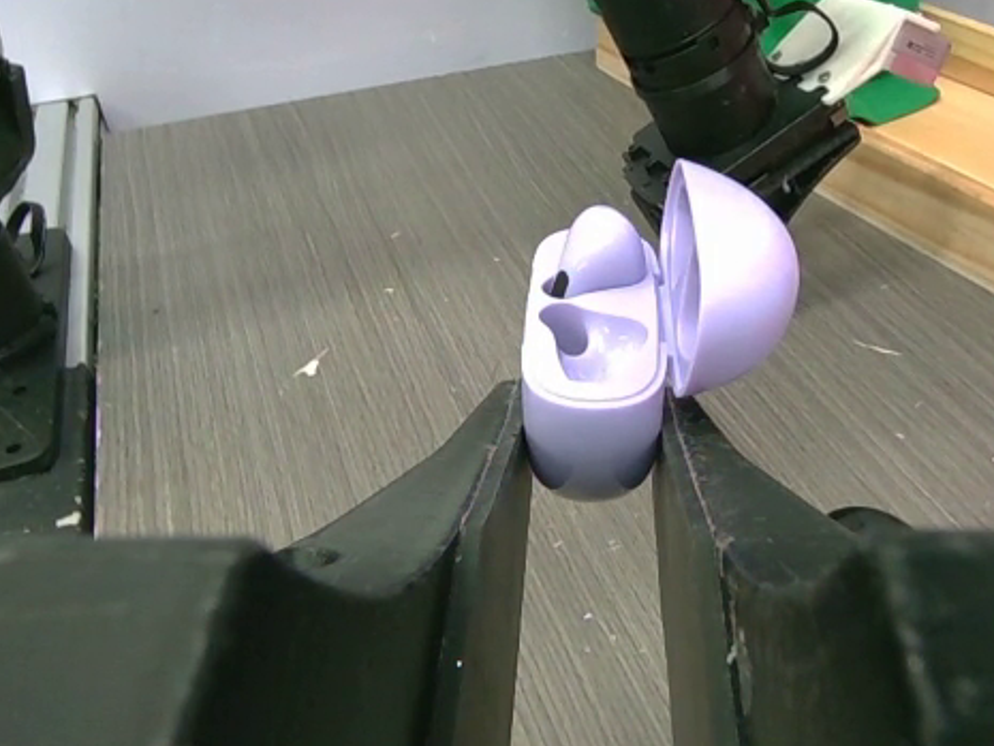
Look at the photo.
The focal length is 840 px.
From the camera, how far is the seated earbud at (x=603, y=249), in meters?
0.132 m
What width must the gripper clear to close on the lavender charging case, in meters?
0.046 m
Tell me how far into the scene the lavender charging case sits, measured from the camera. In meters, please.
0.115 m
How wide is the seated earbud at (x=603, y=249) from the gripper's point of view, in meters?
0.013 m
